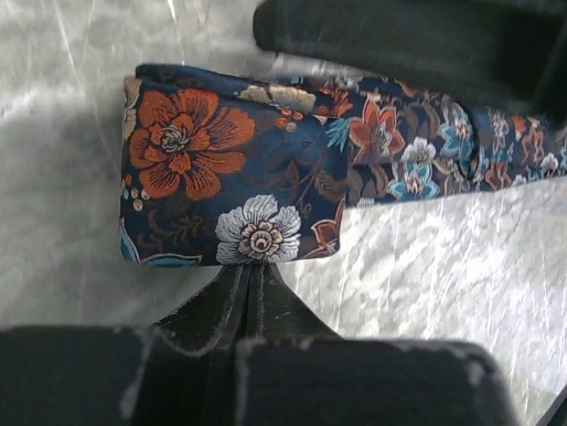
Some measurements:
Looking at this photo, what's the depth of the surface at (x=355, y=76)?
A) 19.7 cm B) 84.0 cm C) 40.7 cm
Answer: A) 19.7 cm
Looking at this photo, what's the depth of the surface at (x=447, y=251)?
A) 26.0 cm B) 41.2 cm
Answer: A) 26.0 cm
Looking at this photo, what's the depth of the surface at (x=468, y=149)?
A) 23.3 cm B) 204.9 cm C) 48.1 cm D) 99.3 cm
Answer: A) 23.3 cm
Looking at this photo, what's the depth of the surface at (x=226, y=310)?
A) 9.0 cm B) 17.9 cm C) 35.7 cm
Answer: A) 9.0 cm
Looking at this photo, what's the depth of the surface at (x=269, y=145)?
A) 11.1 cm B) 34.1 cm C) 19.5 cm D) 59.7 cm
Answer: A) 11.1 cm
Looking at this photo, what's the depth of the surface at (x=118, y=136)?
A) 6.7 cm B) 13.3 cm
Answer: B) 13.3 cm
